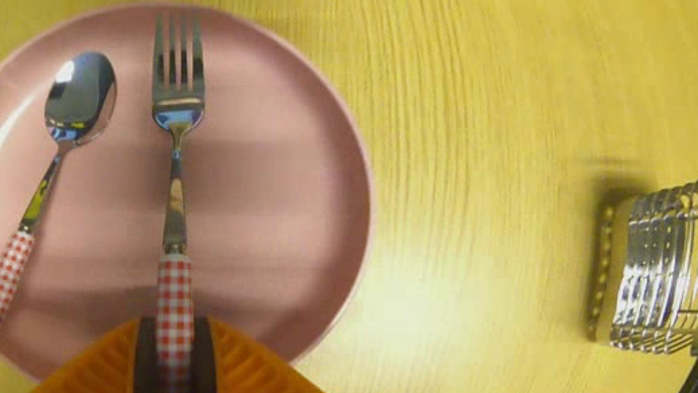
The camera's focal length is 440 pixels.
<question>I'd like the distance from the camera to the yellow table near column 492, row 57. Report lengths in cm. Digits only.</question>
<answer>24.3</answer>
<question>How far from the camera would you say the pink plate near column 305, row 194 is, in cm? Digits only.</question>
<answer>20.1</answer>
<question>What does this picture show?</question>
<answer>A gripper with orange fingers is at the checkered handle of a fork over a pink plate, which also has a spoon on it.</answer>
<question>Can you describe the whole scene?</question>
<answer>A round pink plate sits on a yellowish wood-grain table, with a metal spoon and fork on or above it, both with red and white checkered handles. The orange and black fingers of a gripper are at the fork's handle at the bottom of the view. On the right side is a shiny metal wire object, partly cut off by the edge of the picture.</answer>
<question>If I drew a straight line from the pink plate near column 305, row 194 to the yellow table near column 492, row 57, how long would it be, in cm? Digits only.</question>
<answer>14.7</answer>
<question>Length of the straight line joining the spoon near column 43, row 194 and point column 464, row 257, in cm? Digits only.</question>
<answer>21.0</answer>
